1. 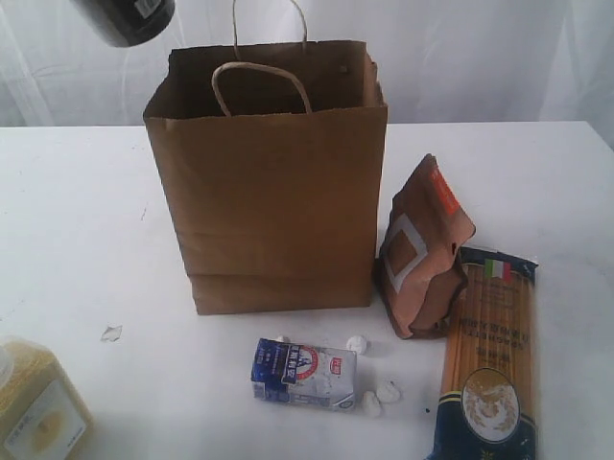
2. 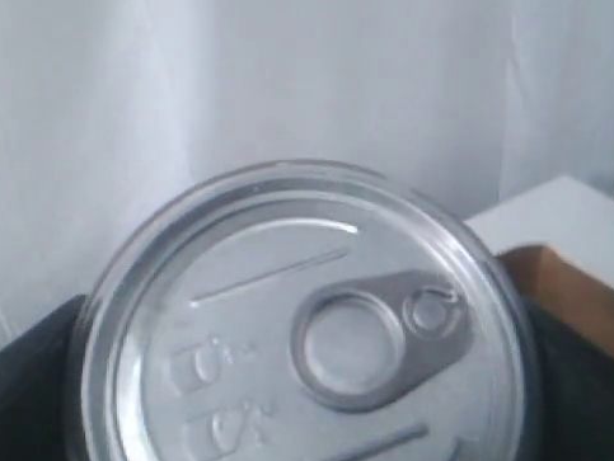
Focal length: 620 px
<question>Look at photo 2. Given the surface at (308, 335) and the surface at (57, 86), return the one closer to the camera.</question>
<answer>Of the surface at (308, 335) and the surface at (57, 86), the shallower in depth is the surface at (308, 335).</answer>
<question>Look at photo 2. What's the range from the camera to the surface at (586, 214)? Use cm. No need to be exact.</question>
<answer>Along the camera's viewing axis, the surface at (586, 214) is 76 cm out.</answer>
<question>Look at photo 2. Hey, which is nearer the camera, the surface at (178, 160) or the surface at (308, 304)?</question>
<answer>From the camera's viewpoint, the closer of the surface at (178, 160) and the surface at (308, 304) is the surface at (308, 304).</answer>
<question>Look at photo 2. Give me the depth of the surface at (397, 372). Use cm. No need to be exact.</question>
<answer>The camera is separated from the surface at (397, 372) by 9 cm.</answer>
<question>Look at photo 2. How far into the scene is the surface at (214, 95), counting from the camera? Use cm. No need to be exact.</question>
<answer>The surface at (214, 95) sits 50 cm from the camera.</answer>
